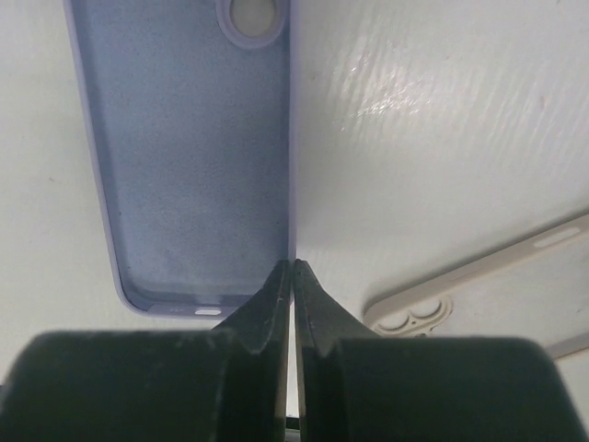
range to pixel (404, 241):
16.5 cm
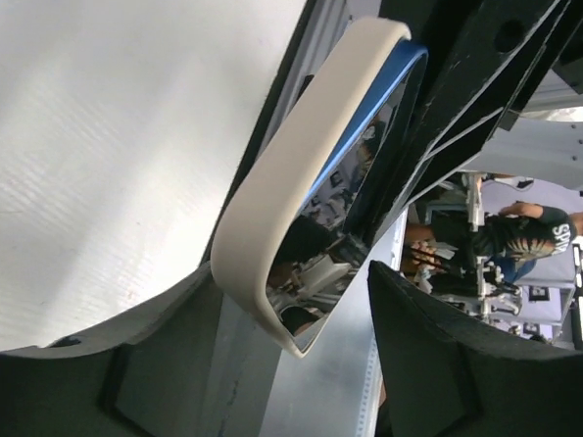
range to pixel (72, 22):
23.1 cm
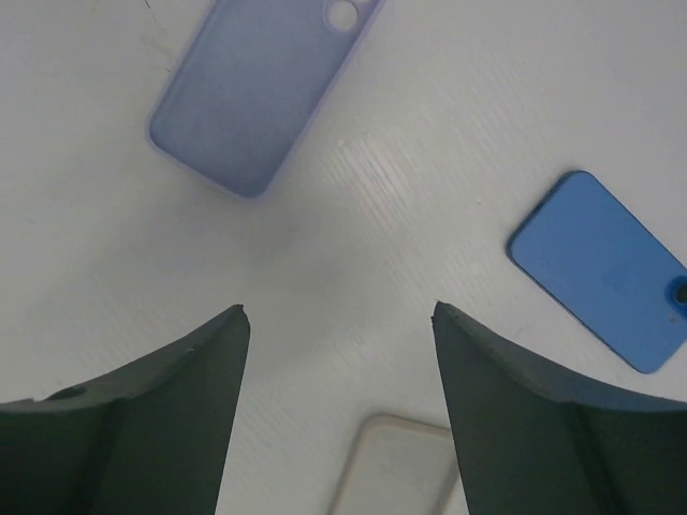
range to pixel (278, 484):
28.4 cm
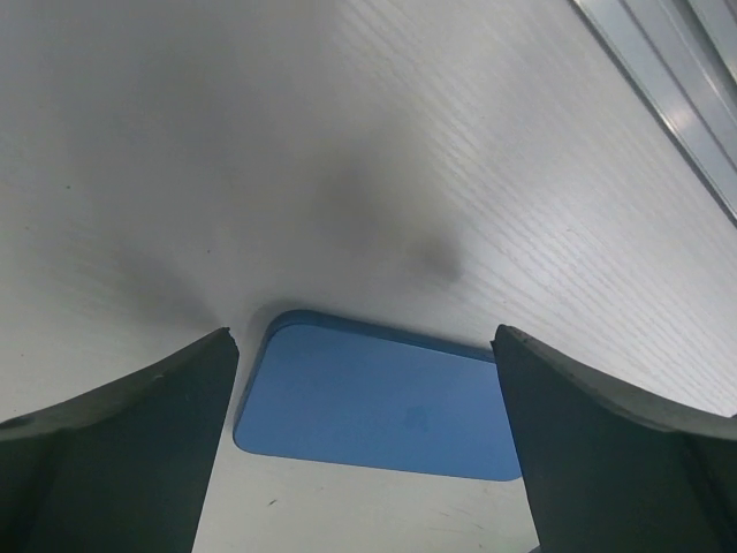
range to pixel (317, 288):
15.3 cm
